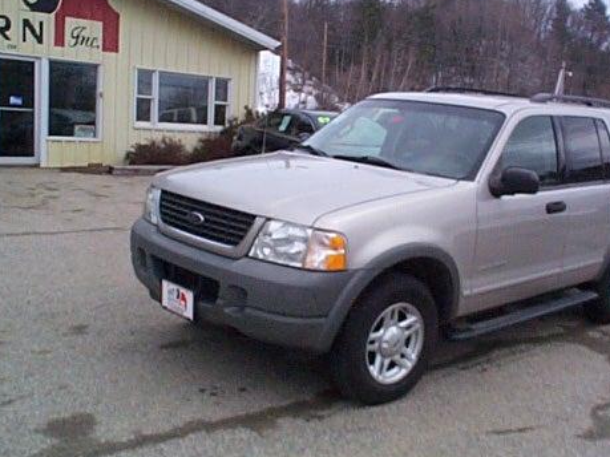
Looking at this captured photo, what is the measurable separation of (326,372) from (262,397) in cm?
41

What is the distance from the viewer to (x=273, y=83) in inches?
2086

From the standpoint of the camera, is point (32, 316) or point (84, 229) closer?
point (32, 316)

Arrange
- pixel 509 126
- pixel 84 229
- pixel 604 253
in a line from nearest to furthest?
pixel 509 126, pixel 604 253, pixel 84 229

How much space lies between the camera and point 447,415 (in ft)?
14.0

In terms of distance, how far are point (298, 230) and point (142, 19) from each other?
45.7 ft

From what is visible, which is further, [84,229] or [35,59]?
[35,59]

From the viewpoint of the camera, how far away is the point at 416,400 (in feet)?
14.6

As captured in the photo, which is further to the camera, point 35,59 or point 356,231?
point 35,59

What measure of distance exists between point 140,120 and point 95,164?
5.01 feet

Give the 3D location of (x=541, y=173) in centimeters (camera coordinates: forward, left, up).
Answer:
(529, -177, 41)

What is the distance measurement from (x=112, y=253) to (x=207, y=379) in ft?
12.7

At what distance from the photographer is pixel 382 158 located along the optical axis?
5104mm

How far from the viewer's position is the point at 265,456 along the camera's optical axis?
3.66 meters

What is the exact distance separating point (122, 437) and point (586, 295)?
4.04 metres

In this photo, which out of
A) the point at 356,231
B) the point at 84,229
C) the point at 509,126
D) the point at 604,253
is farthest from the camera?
the point at 84,229

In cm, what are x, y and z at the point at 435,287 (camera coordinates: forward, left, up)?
(461, -84, -38)

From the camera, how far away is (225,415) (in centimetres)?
410

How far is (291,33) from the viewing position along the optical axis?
57.7m

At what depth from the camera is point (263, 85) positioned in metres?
51.7

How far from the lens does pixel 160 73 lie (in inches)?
670

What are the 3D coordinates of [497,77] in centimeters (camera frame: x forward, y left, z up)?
(5876, -1594, 1248)

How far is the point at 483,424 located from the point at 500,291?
1127 millimetres
